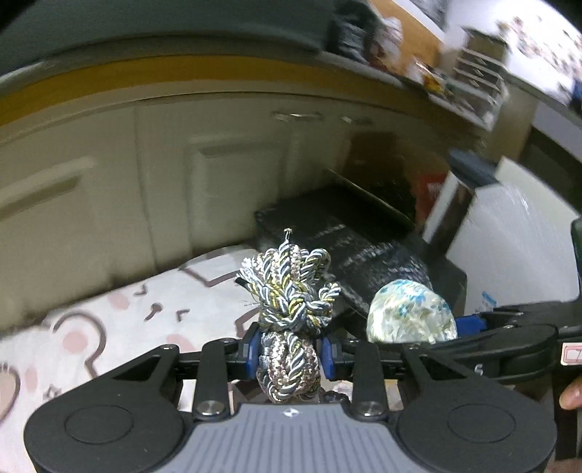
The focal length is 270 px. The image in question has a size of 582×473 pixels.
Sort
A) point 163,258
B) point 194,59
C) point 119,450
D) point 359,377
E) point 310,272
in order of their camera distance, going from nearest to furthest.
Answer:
point 119,450 < point 359,377 < point 310,272 < point 194,59 < point 163,258

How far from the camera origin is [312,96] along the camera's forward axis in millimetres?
425

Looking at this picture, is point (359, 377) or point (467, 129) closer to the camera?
point (359, 377)

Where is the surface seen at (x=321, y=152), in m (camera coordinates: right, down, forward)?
(0.068, -0.239, 0.536)

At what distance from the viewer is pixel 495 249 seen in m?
0.378

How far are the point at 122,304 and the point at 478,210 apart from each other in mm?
632

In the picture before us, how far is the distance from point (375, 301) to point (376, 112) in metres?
0.534

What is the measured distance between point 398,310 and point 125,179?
0.371 meters

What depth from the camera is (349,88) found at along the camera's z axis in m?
0.435

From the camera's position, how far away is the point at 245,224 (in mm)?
527

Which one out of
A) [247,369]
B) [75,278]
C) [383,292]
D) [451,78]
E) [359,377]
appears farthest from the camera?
[451,78]

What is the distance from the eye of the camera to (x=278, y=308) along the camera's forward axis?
13.2cm

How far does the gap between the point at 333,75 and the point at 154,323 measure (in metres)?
0.503

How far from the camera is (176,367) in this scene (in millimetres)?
88

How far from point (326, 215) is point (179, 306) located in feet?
1.017

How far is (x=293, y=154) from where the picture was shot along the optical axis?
0.494 m

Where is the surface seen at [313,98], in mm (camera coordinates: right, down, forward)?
(43, -305, 426)

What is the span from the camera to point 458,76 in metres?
1.234

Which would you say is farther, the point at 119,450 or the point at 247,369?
the point at 247,369

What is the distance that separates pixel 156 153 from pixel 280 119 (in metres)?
0.212

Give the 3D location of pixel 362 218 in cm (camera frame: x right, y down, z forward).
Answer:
(14.3, -9.3, 51.6)

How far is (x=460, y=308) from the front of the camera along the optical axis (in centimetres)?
47.0

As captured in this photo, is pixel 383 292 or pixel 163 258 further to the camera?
pixel 163 258
